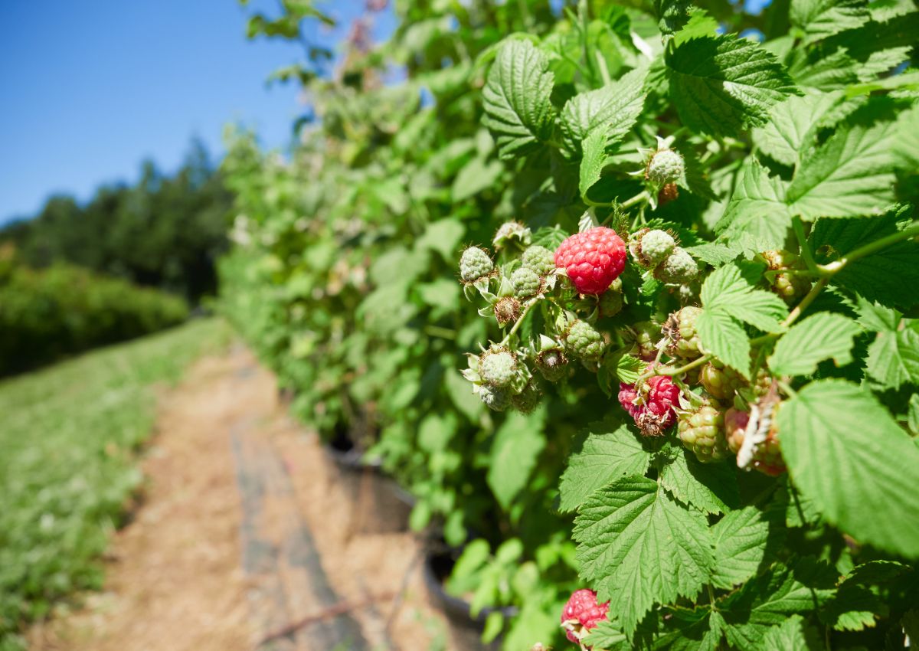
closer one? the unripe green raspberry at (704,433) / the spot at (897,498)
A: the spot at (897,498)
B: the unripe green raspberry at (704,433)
A: the spot at (897,498)

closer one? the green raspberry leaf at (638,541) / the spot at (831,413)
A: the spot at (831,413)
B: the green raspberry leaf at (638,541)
A: the spot at (831,413)

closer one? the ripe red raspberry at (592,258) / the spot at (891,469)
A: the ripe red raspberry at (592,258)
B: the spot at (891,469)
B: the spot at (891,469)

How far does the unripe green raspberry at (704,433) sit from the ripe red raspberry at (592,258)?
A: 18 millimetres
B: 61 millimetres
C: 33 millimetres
B: 61 millimetres

